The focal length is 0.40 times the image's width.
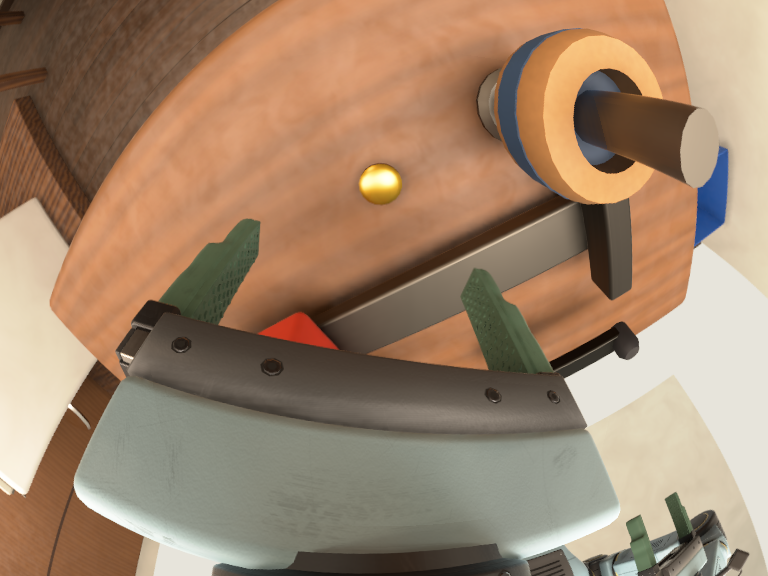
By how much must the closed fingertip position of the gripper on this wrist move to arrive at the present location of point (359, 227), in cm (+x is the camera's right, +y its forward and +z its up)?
(-1.4, 11.6, 4.0)

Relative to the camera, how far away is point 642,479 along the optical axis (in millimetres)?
1612

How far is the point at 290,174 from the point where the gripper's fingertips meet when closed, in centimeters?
13.7

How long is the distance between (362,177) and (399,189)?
3.2 cm

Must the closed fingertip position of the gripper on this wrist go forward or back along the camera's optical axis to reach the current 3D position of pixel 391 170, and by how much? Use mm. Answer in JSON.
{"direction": "forward", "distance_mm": 81}

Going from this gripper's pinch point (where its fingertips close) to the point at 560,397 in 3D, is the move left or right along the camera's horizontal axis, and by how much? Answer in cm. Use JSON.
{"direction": "right", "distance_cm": 5.7}

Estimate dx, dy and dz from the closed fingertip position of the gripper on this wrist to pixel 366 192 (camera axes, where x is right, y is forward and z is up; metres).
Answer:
(-0.006, 0.090, 0.065)

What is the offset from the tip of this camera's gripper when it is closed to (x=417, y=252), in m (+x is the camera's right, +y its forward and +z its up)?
(0.040, 0.133, 0.020)

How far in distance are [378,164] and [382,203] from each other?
3.4 centimetres

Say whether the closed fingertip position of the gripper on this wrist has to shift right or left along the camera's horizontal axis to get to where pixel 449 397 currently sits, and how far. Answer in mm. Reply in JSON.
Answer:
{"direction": "right", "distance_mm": 23}

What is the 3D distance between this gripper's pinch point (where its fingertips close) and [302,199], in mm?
132

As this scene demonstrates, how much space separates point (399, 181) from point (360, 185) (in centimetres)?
3.2

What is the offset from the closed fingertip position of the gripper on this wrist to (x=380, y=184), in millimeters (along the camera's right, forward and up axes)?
(6, 86, 71)

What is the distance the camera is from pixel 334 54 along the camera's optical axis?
7.16 inches

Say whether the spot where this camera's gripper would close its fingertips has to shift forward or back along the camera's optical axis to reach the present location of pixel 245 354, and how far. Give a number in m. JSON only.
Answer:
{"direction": "back", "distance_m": 0.095}

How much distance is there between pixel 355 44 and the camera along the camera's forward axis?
178mm

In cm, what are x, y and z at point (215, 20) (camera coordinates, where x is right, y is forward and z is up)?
(-57.1, 62.6, 90.7)

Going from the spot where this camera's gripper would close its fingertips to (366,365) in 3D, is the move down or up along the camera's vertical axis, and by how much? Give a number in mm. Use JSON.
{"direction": "down", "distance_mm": 31}

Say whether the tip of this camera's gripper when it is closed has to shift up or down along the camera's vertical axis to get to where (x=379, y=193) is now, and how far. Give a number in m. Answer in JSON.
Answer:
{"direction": "up", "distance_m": 0.064}

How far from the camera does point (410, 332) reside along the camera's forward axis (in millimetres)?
297
